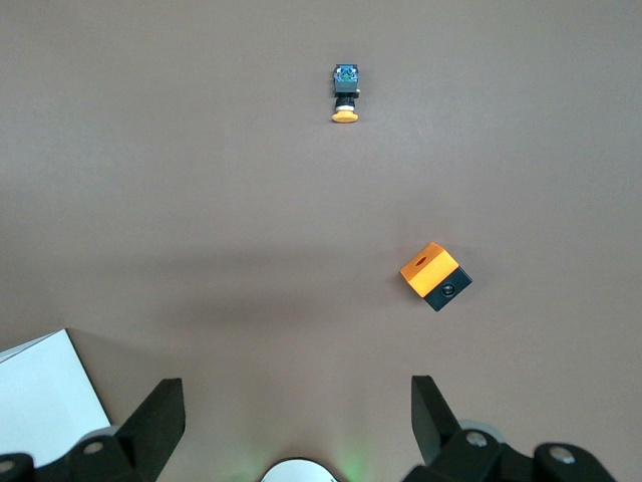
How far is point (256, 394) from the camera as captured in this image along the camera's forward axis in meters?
0.685

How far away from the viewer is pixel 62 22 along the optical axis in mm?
595

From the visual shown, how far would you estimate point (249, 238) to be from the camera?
2.101 ft

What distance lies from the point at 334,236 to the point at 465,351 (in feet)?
0.983

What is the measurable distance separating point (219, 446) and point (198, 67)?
65.2 centimetres

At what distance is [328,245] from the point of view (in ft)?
2.093

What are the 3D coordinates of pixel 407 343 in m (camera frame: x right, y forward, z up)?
(0.144, 0.661, -0.173)

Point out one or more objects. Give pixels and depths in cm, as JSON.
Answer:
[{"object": "orange-capped button", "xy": [346, 92], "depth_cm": 57.3}, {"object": "cabinet", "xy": [44, 402], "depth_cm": 57.7}, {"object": "orange cube", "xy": [436, 276], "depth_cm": 56.6}]

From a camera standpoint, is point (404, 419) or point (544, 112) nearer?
point (544, 112)

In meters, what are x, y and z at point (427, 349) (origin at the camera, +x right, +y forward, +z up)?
(0.178, 0.661, -0.183)

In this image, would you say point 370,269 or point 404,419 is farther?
point 404,419

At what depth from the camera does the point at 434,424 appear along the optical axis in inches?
4.61

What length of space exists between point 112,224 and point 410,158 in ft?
1.641

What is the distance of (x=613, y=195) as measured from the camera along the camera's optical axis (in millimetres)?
609

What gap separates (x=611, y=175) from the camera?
23.78 inches

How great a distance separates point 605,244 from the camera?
2.040ft

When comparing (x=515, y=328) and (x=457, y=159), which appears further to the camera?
(x=515, y=328)

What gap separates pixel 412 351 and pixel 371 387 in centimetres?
9.6
